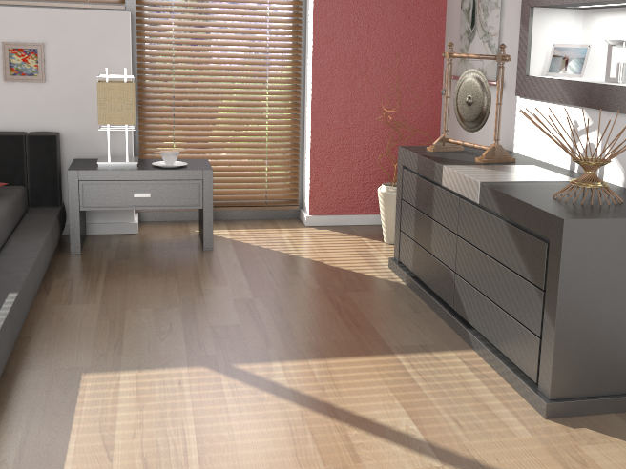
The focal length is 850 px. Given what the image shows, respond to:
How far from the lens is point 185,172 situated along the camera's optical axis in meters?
4.32

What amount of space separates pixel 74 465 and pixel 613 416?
1.54 metres

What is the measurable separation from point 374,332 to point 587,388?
931 mm

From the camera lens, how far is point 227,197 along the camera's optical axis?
16.8 feet

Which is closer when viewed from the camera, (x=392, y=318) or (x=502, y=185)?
(x=502, y=185)

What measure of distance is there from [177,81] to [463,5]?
170 cm

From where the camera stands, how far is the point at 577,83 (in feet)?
11.0

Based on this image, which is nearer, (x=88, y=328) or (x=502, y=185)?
(x=502, y=185)

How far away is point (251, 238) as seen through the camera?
471 centimetres

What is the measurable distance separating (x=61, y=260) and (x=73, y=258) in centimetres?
6

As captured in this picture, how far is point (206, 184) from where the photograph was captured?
4350mm

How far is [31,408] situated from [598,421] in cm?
167

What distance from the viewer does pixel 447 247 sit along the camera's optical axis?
337 cm

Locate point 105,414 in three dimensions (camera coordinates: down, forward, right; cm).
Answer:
(52, 252, -60)

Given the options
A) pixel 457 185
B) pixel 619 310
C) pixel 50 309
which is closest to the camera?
pixel 619 310

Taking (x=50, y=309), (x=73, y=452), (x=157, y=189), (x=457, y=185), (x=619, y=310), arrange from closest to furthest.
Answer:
(x=73, y=452) → (x=619, y=310) → (x=457, y=185) → (x=50, y=309) → (x=157, y=189)

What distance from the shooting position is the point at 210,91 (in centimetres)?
496

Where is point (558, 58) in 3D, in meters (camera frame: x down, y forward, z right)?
(-0.80, 3.75, 1.11)

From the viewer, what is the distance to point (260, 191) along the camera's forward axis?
515 cm

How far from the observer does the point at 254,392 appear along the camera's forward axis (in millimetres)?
2679

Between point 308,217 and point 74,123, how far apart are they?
1405 millimetres

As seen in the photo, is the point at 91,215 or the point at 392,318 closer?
the point at 392,318

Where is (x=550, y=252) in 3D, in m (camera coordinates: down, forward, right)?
(0.05, 2.48, 0.71)
